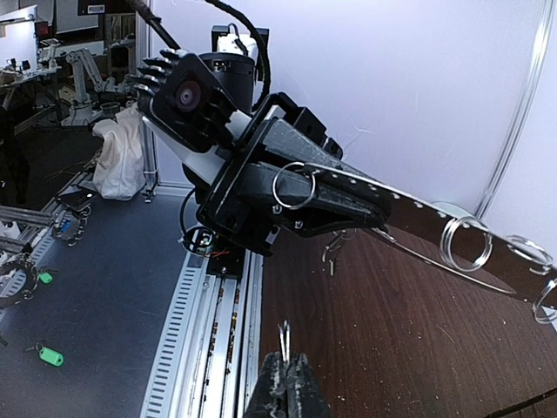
The surface at (170, 222) appears at a camera distance of 65 cm.
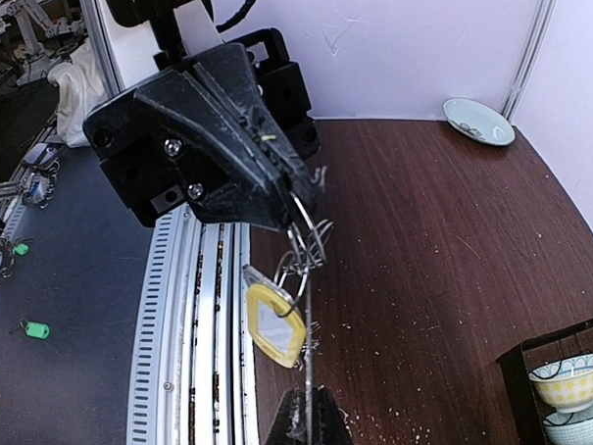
The surface at (514, 154) appears at a camera distance of 66 cm.
